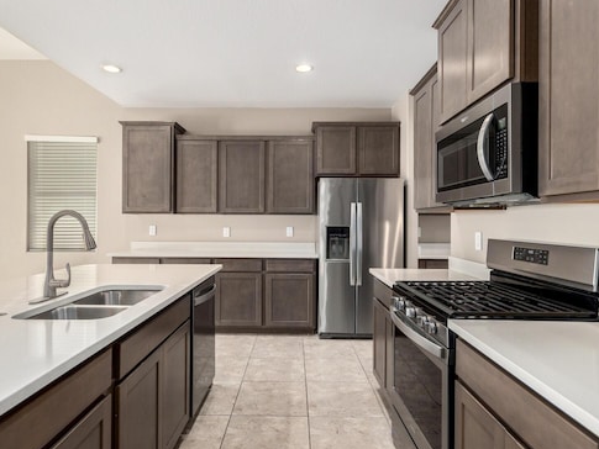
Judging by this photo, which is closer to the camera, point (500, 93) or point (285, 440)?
point (500, 93)

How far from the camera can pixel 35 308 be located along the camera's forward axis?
1495mm

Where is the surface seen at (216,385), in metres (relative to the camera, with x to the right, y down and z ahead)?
(-0.64, 1.24, 3.00)

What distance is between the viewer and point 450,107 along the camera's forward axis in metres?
2.19

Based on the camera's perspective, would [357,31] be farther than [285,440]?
Yes

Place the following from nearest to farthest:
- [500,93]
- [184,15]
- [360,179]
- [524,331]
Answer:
[524,331] < [500,93] < [184,15] < [360,179]

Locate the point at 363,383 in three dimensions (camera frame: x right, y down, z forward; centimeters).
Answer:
(50, 125, 310)

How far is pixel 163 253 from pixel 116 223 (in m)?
0.86

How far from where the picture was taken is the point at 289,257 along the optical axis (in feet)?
14.3

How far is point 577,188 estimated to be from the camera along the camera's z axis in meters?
1.32

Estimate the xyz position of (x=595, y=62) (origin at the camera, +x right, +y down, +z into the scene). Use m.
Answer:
(0.91, -0.50, 1.23)

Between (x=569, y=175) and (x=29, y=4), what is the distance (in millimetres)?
3130

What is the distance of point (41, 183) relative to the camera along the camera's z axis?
4880 mm

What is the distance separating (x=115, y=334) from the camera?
1.22 m

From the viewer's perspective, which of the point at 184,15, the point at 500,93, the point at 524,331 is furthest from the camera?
the point at 184,15

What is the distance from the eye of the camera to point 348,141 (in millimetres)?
4473

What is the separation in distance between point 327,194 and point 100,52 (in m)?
2.49

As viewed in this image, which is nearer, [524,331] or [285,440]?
[524,331]

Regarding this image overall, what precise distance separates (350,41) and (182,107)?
8.75ft

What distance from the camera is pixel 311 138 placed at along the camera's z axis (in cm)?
458

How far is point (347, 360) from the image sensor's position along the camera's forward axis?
11.8 feet

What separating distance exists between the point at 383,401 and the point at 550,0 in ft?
7.91

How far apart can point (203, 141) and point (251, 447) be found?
11.1 feet
